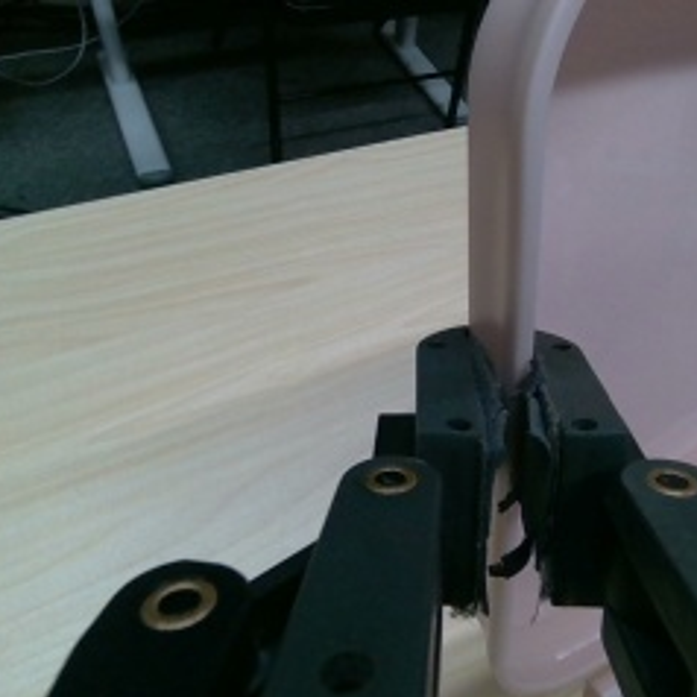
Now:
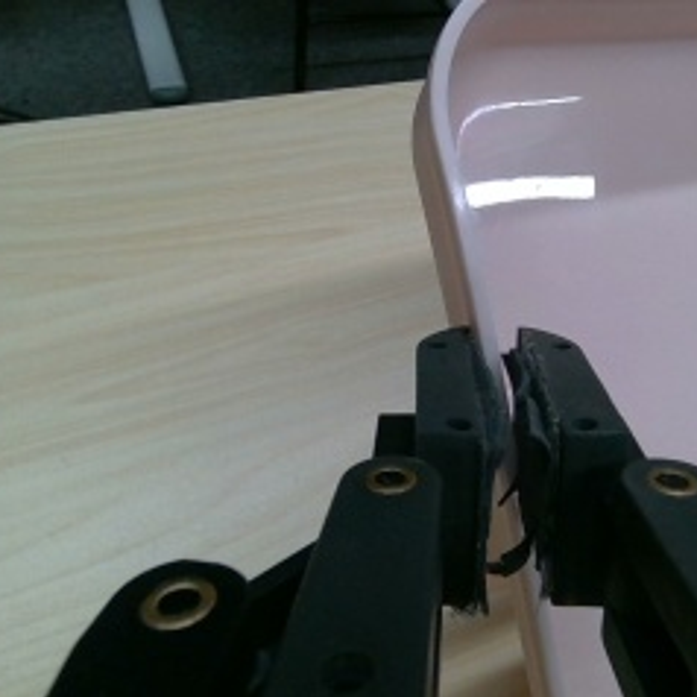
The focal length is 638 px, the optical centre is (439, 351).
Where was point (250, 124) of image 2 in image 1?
[224, 196]
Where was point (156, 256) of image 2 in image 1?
[148, 315]
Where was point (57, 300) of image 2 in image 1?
[65, 359]
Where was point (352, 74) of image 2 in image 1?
[326, 143]
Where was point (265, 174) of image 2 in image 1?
[239, 237]
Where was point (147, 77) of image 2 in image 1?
[134, 164]
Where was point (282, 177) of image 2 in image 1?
[254, 238]
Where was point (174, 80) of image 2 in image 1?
[159, 164]
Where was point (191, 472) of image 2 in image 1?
[189, 494]
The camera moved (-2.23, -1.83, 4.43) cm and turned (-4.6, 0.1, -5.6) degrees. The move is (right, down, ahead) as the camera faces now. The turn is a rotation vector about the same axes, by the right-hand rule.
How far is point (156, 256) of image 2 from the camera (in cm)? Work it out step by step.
Match in image 1: (148, 315)
Lens distortion: small
With the camera's turn undone = (148, 315) rotated by (4.6, -0.1, 5.6) degrees = (151, 235)
Shift in y = 235 − 256 = -21 px
Pixels from centre = 235 − 351 = -116 px
Depth = (focal length × move down − pixels from centre × move ahead) ÷ shift = (638 × (-1.83) − (-116) × 4.43) ÷ (-21) = (-1167.54 − (-513.88)) ÷ (-21) = -653.66 ÷ (-21) = 31.1 cm
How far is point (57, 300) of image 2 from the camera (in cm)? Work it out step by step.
Match in image 1: (65, 359)
Lens distortion: small
With the camera's turn undone = (65, 359) rotated by (4.6, -0.1, 5.6) degrees = (65, 271)
Shift in y = 271 − 300 = -29 px
Pixels from centre = 271 − 351 = -80 px
Depth = (focal length × move down − pixels from centre × move ahead) ÷ shift = (638 × (-1.83) − (-80) × 4.43) ÷ (-29) = (-1167.54 − (-354.4)) ÷ (-29) = -813.14 ÷ (-29) = 28.0 cm
